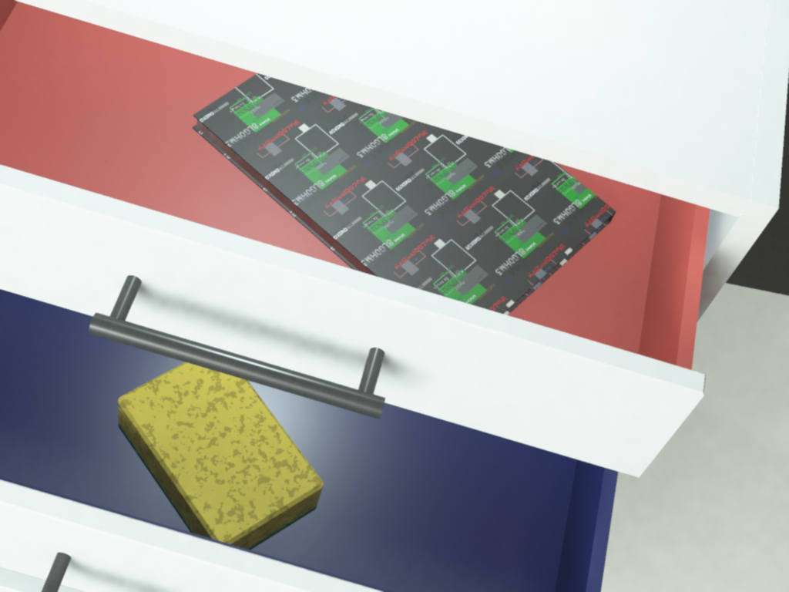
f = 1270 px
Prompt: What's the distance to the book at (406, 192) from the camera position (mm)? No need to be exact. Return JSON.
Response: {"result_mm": 735}

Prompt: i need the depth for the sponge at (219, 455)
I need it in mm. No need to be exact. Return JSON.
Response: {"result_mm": 723}

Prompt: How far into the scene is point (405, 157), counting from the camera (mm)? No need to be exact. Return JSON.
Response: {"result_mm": 749}

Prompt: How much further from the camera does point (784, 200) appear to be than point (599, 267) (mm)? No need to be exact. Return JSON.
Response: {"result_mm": 1740}

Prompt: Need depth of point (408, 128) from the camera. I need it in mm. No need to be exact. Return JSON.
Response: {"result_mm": 762}

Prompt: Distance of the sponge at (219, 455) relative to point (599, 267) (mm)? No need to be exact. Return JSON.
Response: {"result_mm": 245}

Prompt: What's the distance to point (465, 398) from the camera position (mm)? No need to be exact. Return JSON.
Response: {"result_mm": 651}

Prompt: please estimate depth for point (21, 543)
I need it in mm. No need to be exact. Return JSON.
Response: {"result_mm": 665}

